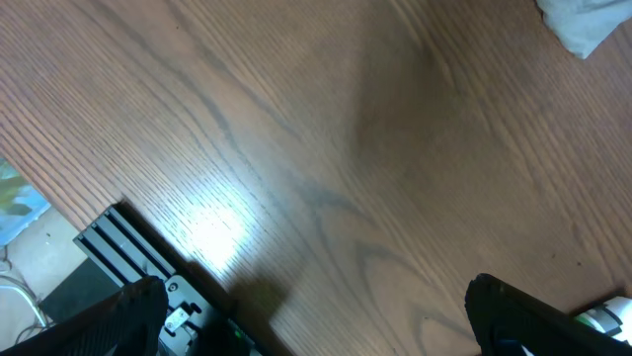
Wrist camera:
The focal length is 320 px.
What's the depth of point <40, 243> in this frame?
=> About 121.3 cm.
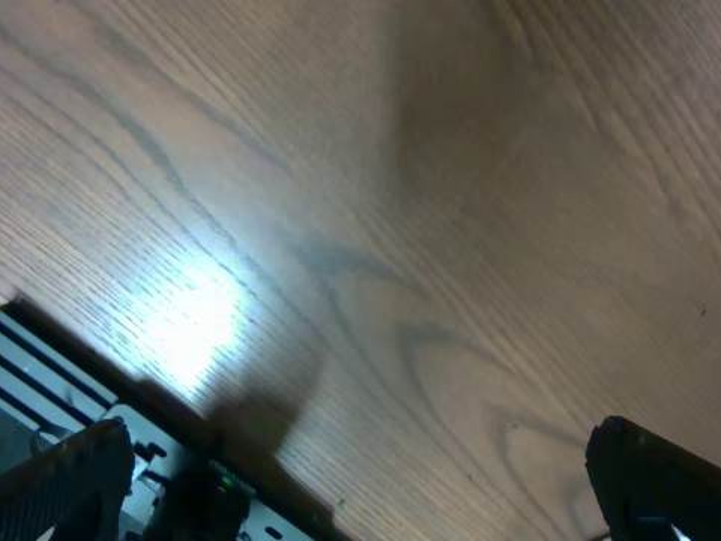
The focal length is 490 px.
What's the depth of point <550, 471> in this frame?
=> About 42.3 cm.
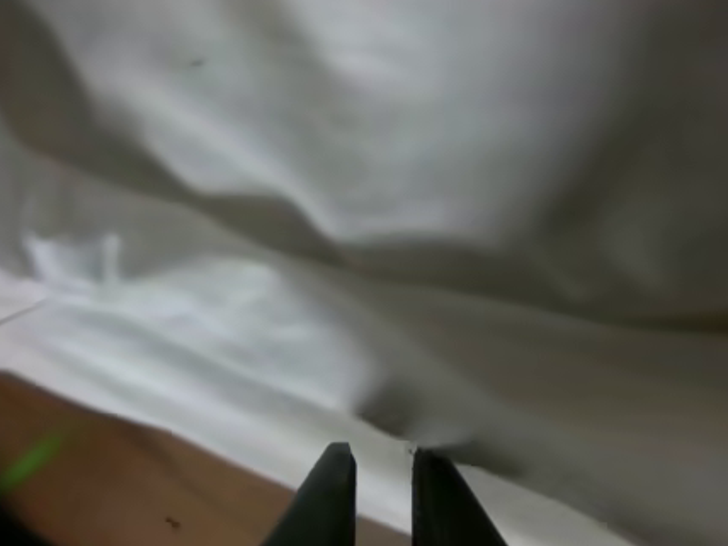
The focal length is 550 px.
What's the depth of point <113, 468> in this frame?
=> About 21.3 cm.
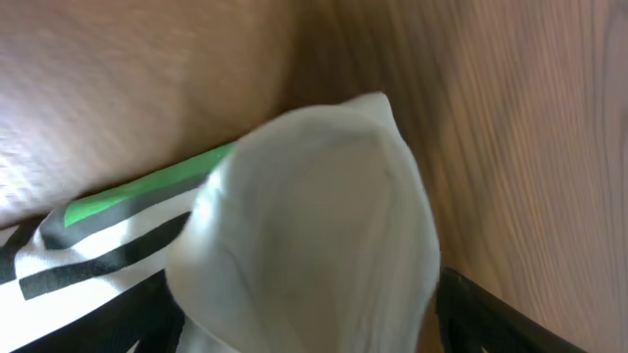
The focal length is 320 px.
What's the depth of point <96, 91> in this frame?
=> About 11.0 cm.
